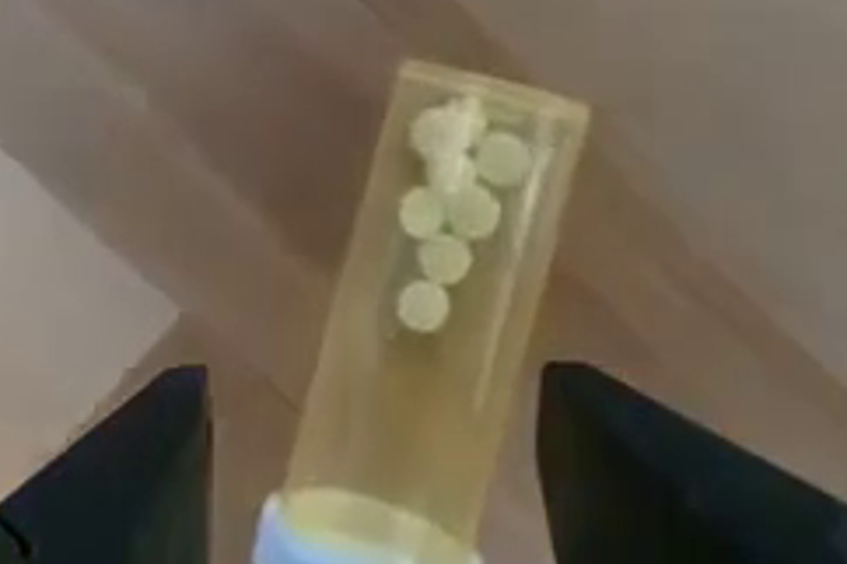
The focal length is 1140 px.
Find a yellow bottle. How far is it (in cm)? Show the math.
Position in the image: (446, 341)
Opposite edges: (323, 330), (517, 378)
Size in pixels = √((517 − 323)² + (378 − 330)²) = 200 px
True size ≈ 2.5 cm
Distance from the camera = focal length × true size ÷ size in pixels = 1140 × 2.5 ÷ 200 = 14.2 cm
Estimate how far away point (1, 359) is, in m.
0.152
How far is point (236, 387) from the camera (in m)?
0.150
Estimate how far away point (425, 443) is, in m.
0.140
